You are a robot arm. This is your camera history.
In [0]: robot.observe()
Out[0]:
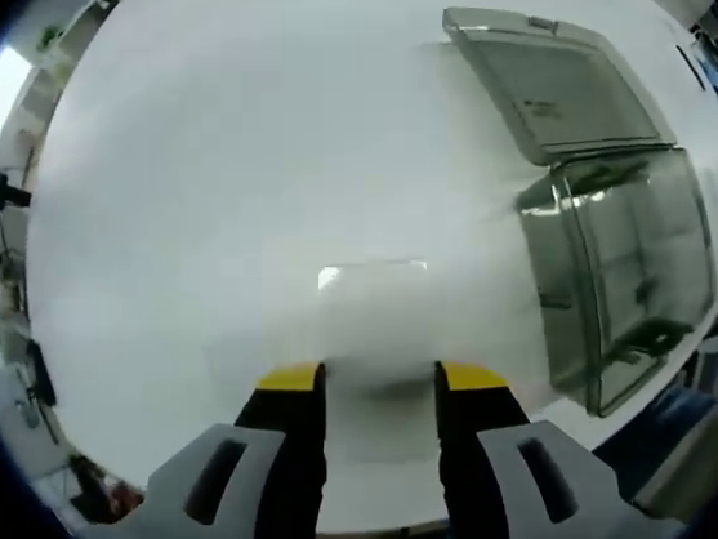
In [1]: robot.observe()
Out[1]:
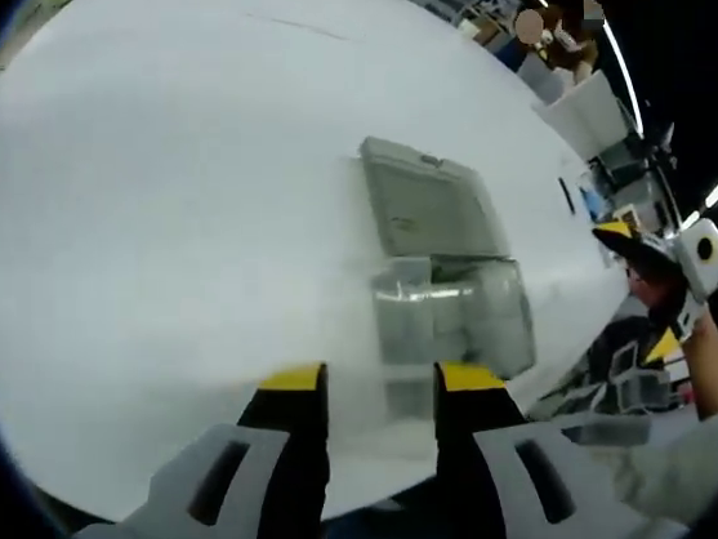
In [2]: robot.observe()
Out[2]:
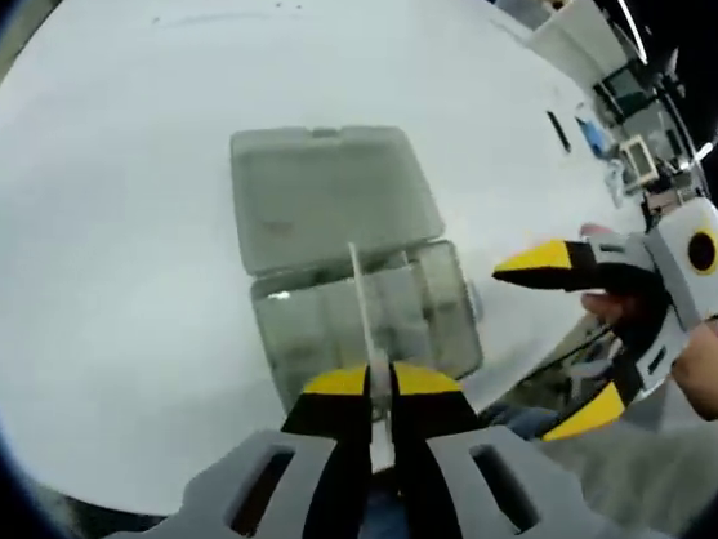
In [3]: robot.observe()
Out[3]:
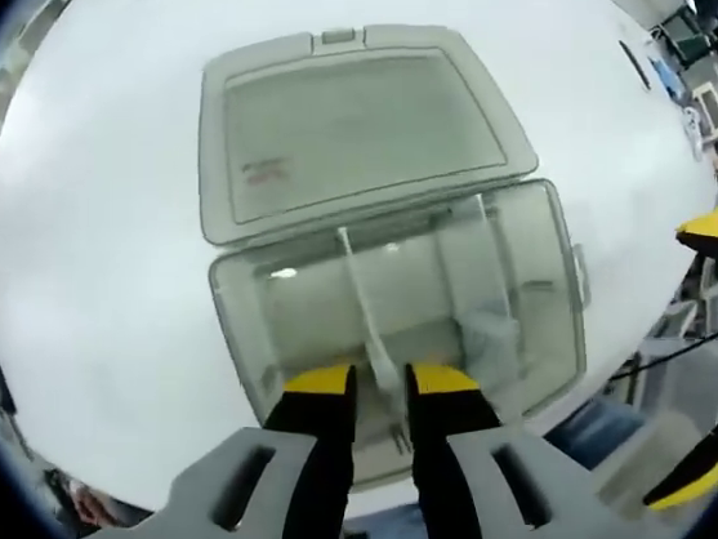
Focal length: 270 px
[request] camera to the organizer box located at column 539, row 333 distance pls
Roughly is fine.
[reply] 144 millimetres.
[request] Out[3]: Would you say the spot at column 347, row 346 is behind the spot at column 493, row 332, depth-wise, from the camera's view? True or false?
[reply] True.
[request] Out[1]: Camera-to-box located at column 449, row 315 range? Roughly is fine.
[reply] 255 millimetres.
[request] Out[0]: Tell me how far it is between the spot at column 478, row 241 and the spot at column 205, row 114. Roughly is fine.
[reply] 191 millimetres.
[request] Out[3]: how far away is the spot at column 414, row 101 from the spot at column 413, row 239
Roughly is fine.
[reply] 82 millimetres.
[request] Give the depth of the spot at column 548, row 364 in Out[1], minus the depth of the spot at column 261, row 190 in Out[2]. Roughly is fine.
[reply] 131 millimetres.
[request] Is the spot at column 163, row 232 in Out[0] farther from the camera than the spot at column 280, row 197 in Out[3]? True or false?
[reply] True.
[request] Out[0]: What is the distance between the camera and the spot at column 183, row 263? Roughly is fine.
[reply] 141 millimetres.
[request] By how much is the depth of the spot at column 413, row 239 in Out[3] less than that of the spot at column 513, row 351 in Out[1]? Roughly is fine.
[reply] 107 millimetres.
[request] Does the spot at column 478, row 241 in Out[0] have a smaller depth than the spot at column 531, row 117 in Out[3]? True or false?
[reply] True.
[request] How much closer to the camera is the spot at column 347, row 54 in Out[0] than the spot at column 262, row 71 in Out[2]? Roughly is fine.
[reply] 95 millimetres.
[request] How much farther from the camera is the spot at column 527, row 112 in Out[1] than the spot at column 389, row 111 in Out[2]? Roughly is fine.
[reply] 426 millimetres.
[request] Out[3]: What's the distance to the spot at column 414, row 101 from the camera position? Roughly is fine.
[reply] 136 millimetres.
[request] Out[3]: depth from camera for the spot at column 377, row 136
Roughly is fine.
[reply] 132 millimetres.
